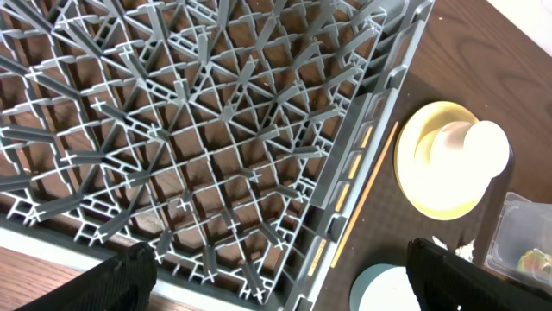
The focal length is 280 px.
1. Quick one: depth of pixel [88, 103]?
Approximately 12.7 inches.
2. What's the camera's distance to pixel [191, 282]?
Approximately 13.3 inches.
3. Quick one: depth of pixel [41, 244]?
Approximately 11.4 inches.
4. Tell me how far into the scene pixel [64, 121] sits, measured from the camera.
Approximately 12.5 inches.
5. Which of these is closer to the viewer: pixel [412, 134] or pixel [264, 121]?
Pixel [264, 121].
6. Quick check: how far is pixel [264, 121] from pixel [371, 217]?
Approximately 8.4 inches.
